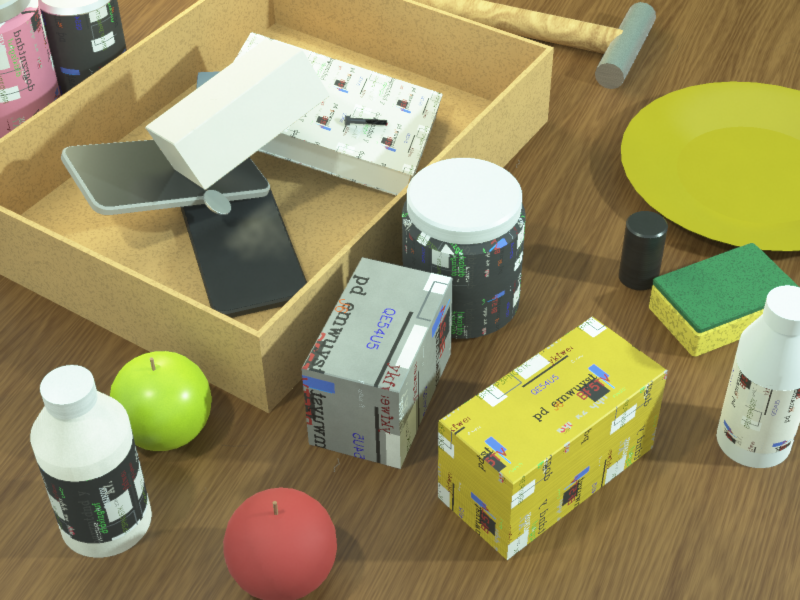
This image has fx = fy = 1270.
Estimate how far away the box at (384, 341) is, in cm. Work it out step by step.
Real size: about 13.3 cm
Opposite edges: (336, 451), (416, 270)
Apparent size = sqrt((416 - 336)^2 + (451 - 270)^2) = 198 px
Distance = focal length * real size / apparent size = 1270 * 13.3 / 198 = 85.3 cm
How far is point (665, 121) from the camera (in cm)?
109.2
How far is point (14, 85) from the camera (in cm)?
102.1
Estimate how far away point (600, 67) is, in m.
1.139
